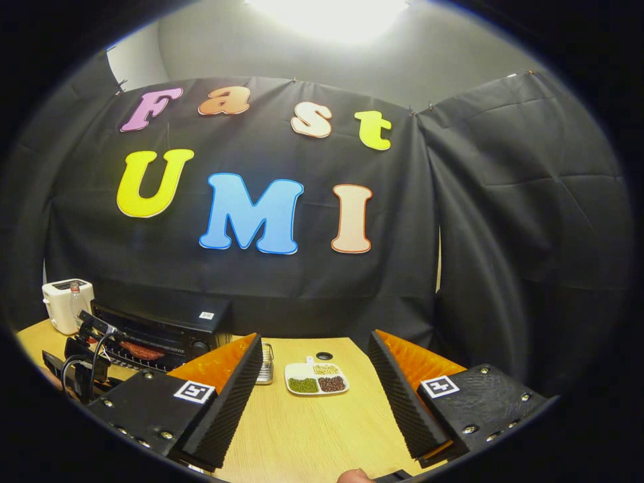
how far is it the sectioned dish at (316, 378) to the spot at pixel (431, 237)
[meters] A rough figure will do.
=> 0.77 meters
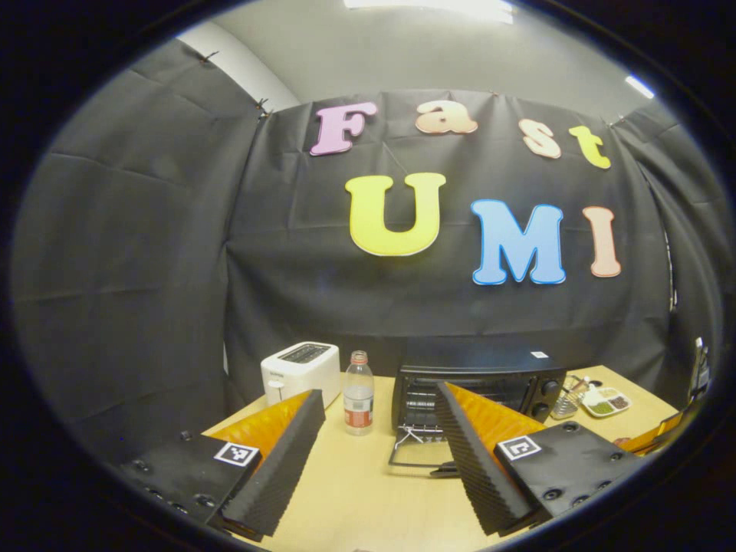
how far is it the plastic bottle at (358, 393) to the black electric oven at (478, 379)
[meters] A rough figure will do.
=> 0.24 meters
